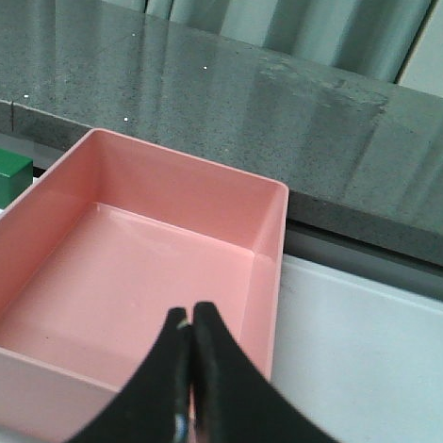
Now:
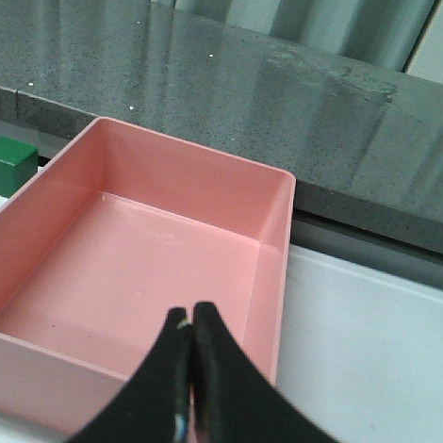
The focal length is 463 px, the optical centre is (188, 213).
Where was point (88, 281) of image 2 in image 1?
[82, 292]
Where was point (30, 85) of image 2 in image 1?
[25, 97]
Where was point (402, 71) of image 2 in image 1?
[394, 82]
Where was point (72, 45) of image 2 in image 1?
[67, 57]
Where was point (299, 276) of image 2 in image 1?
[293, 286]
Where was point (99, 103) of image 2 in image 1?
[94, 114]
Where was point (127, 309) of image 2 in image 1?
[122, 320]
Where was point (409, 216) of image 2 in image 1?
[401, 226]
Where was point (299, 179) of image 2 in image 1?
[292, 190]
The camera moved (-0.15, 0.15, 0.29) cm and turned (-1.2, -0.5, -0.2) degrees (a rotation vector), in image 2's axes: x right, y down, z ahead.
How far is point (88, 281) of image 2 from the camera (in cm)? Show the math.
Match in image 1: (82, 292)
Lens distortion: small
With the camera's turn undone = (82, 292) rotated by (1.2, 0.5, 0.2) degrees = (86, 282)
Shift in x = 86 - 88 = -2 px, too small to triangulate
Estimated depth ≈ 46.1 cm
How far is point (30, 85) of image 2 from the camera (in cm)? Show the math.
Match in image 1: (25, 97)
Lens distortion: small
With the camera's turn undone = (25, 97) rotated by (1.2, 0.5, 0.2) degrees = (29, 86)
Shift in x = 29 - 30 = -1 px, too small to triangulate
Estimated depth ≈ 58.0 cm
